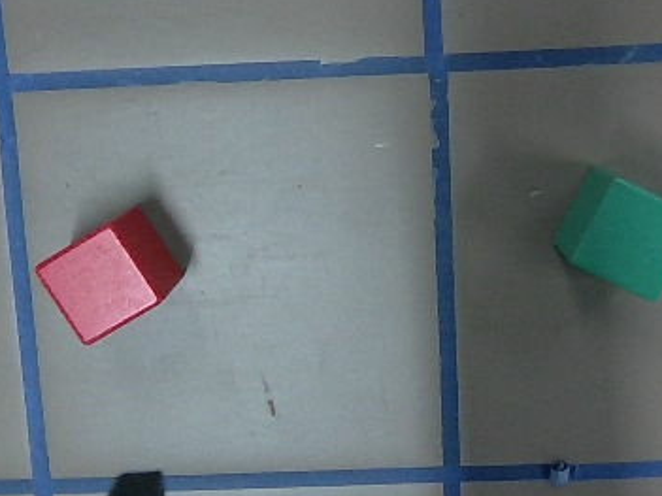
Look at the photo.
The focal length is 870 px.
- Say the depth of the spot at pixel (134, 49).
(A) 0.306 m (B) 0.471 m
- B
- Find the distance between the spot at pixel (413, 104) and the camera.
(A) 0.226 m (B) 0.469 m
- B
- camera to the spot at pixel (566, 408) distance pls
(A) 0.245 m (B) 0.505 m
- B
